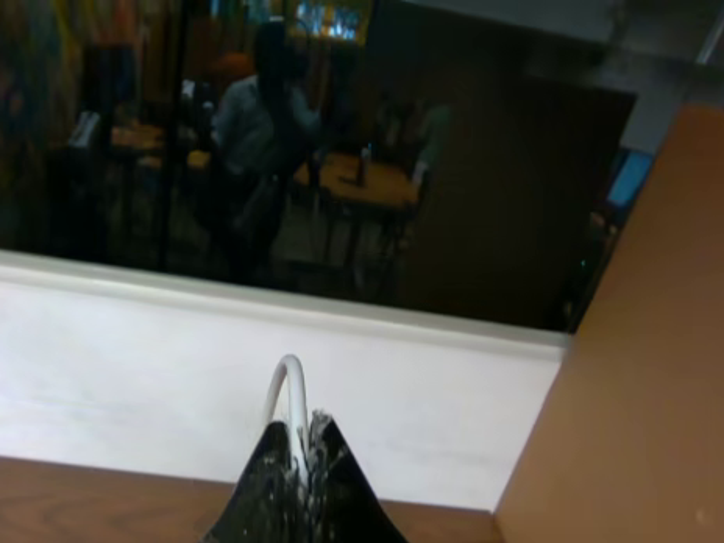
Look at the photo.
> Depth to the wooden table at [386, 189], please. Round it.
Around 74 cm.
